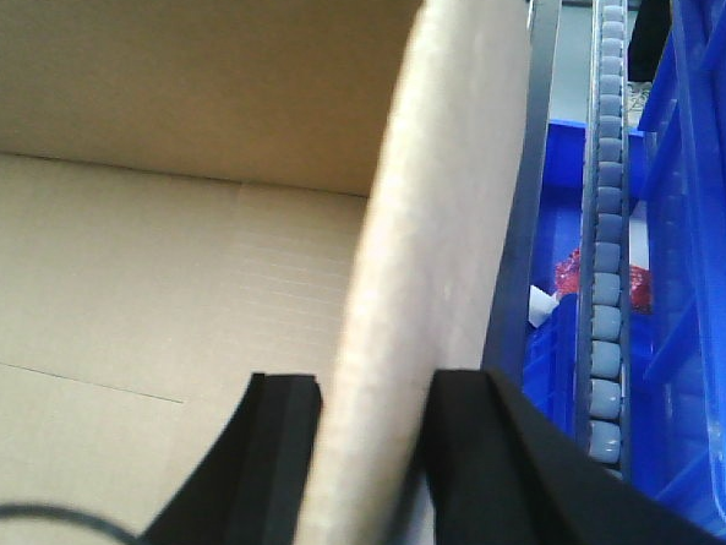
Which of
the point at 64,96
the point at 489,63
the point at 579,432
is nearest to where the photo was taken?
the point at 489,63

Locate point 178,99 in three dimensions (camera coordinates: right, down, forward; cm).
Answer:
(-8.5, -8.0, 27.7)

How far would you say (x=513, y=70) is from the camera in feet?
0.580

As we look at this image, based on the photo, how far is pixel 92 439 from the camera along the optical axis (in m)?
0.326

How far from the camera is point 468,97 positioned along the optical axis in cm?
11.4

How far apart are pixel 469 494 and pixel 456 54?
0.232ft

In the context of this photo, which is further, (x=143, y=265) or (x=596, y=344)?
(x=596, y=344)

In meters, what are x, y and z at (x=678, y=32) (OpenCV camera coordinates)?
(0.236, -0.180, 0.447)

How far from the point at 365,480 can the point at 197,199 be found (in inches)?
12.06

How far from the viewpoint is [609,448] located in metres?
0.424

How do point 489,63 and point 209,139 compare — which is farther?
point 209,139

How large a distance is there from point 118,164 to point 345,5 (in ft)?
0.782

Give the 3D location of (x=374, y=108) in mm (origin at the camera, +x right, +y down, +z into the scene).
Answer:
(5, -68, 247)

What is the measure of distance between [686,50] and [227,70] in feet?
1.138

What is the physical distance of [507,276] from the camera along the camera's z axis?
1.209 ft

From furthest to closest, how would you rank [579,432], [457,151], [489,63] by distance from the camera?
[579,432]
[489,63]
[457,151]

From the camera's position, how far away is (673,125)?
17.63 inches

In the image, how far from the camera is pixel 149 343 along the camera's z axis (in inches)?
13.23

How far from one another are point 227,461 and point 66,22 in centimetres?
21.5

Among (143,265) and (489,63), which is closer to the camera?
(489,63)

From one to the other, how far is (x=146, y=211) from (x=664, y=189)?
388 mm

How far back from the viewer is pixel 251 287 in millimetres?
337

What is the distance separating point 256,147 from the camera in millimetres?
305
